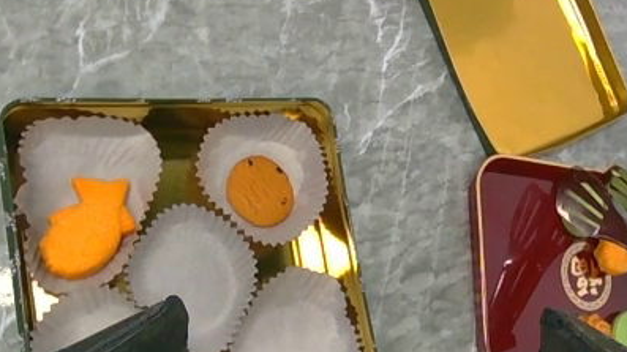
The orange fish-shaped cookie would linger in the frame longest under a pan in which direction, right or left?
Left
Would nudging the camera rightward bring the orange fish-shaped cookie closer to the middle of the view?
No
